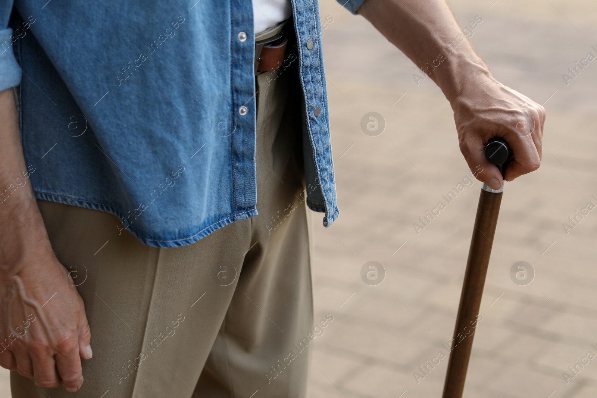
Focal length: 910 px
Query: For my lab report, what is the width of the black cane handle at [498, 153] (centimeters)? Just the number.
Result: 3.4
Query: Estimate the distance between the camera and the black cane handle at [498, 153]. Give it in centimeters. Just the number.
Result: 114.0
